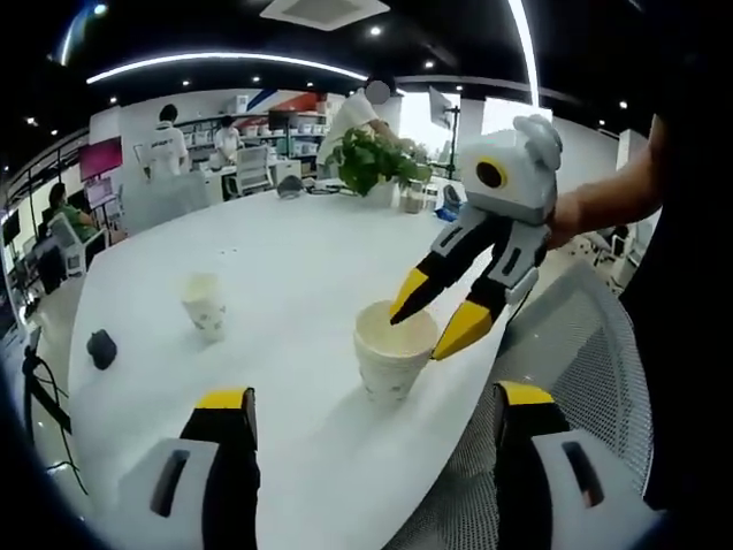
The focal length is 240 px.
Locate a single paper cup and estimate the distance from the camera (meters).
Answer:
(206, 304), 0.262 meters

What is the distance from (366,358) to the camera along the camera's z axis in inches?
7.48

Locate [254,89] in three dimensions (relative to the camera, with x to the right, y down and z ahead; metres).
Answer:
(-2.619, -4.288, 3.972)

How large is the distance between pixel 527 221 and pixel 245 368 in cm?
34.6

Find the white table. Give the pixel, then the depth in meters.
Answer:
(311,246), 0.583 meters

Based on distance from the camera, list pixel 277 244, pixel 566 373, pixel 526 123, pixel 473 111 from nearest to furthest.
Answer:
pixel 526 123, pixel 566 373, pixel 277 244, pixel 473 111

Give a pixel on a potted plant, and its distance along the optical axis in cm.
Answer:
(373,159), 75.3 cm

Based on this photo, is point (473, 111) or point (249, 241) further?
point (473, 111)

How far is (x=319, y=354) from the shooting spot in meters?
0.305

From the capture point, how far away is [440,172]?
227.1 centimetres

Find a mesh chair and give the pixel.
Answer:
[574, 344]

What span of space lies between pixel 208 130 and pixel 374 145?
4.927 m

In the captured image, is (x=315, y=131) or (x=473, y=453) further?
(x=315, y=131)

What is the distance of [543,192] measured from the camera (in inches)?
5.33

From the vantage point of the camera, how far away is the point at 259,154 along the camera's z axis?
2.564 metres

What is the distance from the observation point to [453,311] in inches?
15.47

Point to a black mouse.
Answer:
(100,346)

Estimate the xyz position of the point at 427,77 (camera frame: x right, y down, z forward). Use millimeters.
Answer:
(1293, -4298, 3892)

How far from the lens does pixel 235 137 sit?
3168 millimetres

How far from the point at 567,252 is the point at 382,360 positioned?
3984mm

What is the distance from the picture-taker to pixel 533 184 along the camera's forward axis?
5.27 inches

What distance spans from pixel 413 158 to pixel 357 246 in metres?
0.457
